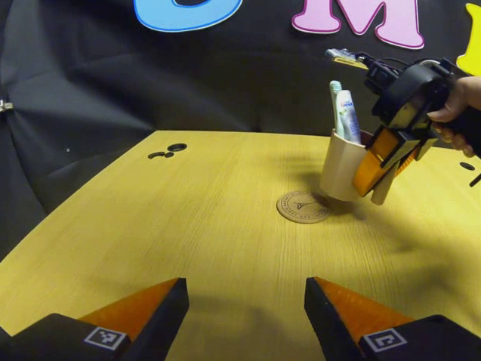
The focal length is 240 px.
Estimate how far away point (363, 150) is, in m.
0.29
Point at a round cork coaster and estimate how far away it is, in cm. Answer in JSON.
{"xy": [301, 207], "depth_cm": 38.5}
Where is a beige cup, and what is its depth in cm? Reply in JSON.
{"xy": [345, 152], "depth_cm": 30.1}
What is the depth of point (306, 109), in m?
0.62
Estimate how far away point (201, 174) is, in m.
0.48
